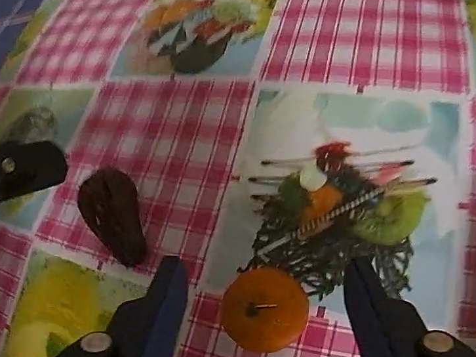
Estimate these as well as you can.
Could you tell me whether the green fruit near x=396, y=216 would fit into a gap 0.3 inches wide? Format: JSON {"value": false}
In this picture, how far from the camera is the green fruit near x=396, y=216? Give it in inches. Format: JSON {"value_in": 7.2}
